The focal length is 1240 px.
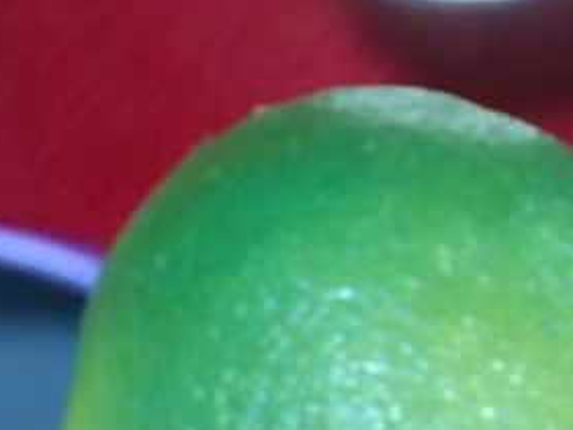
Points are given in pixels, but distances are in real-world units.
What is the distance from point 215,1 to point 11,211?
52 millimetres

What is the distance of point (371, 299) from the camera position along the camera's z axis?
0.087 m

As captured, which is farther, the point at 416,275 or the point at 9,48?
the point at 9,48

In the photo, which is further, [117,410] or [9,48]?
[9,48]

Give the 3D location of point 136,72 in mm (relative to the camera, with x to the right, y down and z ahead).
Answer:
(-26, -25, 222)

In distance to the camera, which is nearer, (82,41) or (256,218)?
(256,218)

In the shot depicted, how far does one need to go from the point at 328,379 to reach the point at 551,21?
5.74 inches

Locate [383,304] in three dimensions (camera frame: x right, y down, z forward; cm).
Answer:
(0.7, 0.6, 8.7)

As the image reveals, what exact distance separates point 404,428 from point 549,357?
0.039ft

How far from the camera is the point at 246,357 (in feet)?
0.285

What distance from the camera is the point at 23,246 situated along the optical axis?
187 millimetres

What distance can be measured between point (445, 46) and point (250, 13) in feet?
0.114

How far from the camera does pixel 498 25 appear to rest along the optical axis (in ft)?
0.711

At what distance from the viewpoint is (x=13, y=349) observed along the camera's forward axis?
222 mm

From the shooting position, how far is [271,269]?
0.090 metres

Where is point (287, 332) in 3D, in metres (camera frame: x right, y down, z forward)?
(0.000, 0.008, 0.087)

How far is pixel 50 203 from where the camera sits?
0.223 metres

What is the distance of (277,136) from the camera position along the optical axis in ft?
0.339

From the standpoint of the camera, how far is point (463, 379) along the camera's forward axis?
84 millimetres

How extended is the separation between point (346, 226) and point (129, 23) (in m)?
0.139
